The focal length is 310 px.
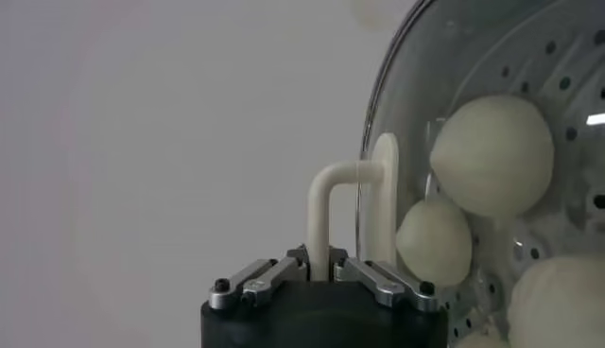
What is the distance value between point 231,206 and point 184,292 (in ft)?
0.535

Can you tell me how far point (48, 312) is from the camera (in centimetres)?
50.0

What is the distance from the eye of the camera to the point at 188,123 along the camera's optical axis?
0.507 meters

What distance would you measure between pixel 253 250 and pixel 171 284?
0.147m

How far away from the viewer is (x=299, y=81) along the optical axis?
1.676 feet

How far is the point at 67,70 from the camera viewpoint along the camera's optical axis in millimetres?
480

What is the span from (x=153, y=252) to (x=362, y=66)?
46.6 centimetres

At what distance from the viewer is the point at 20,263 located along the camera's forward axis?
0.492 metres

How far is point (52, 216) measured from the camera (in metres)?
0.493

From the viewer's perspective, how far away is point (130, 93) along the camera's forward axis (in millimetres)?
492

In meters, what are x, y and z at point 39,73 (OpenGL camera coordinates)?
(-0.410, 0.158, -0.477)

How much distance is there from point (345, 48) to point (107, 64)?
38.1 cm

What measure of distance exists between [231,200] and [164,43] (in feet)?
0.887

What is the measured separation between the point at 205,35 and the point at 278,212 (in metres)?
0.308

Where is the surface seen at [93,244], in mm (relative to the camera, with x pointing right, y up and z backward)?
(-345, -113, -504)

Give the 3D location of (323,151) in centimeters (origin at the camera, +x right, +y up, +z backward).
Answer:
(3.4, 4.0, -53.5)

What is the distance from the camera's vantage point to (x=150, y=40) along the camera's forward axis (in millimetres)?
485

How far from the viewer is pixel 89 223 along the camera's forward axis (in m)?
0.501
